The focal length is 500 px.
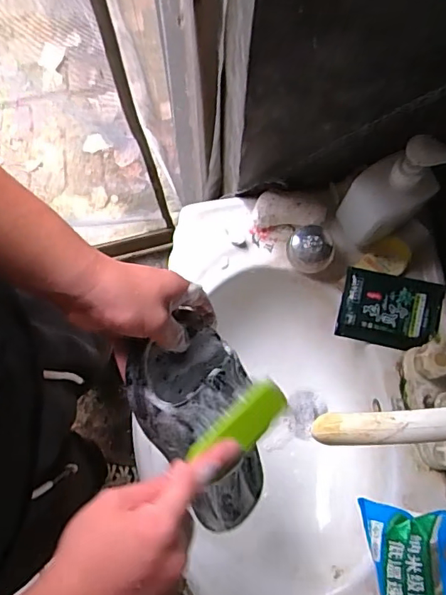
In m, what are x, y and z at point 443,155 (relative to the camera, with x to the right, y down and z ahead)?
(0.208, -0.135, 0.480)

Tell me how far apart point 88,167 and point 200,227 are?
956mm

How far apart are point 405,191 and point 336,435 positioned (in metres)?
0.272

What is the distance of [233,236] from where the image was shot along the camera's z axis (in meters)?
0.663

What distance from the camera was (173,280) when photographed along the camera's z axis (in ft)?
1.463

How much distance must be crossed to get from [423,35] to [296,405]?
0.494 meters

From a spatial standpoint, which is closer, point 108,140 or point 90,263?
point 90,263

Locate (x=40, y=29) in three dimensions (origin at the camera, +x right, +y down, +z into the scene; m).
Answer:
(-0.591, -0.866, 1.570)

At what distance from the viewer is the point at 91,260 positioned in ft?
1.279

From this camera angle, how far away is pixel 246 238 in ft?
2.177

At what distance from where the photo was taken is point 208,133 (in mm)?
778

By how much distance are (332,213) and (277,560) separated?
1.458 ft

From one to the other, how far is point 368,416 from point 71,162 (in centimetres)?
134.2

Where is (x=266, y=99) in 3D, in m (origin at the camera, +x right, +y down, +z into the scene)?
(0.040, -0.185, 0.465)

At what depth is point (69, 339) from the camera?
0.507 meters

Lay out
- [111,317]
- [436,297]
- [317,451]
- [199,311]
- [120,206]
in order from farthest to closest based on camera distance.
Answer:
1. [120,206]
2. [317,451]
3. [436,297]
4. [199,311]
5. [111,317]

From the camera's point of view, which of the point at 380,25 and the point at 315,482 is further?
the point at 315,482

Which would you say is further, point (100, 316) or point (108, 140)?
point (108, 140)

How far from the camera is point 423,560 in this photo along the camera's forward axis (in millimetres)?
517

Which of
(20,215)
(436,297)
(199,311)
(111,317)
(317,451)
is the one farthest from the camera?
(317,451)

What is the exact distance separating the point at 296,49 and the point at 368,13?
0.059 meters

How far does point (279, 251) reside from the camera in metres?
0.664

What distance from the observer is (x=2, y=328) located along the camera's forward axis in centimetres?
37.2
